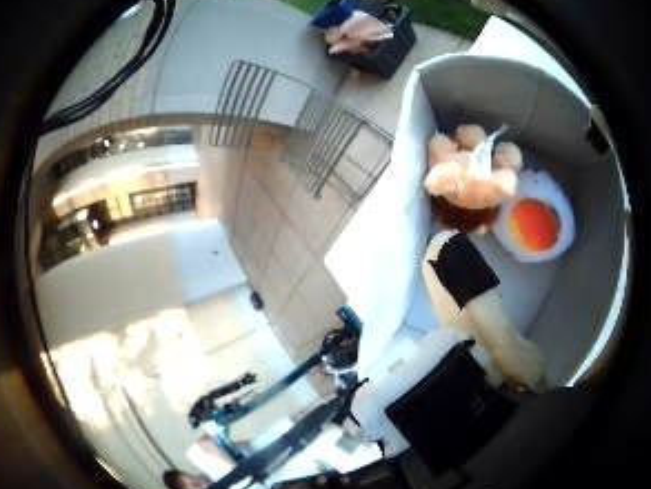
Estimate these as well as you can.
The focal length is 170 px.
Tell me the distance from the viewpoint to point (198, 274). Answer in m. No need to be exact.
2.80 meters
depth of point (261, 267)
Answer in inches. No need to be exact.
100 inches
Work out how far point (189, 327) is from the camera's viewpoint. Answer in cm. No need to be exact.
218 centimeters
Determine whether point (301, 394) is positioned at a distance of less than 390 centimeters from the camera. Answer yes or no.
Yes
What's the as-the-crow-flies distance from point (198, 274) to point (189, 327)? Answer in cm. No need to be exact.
105 centimeters
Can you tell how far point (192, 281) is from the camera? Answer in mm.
2660 millimeters
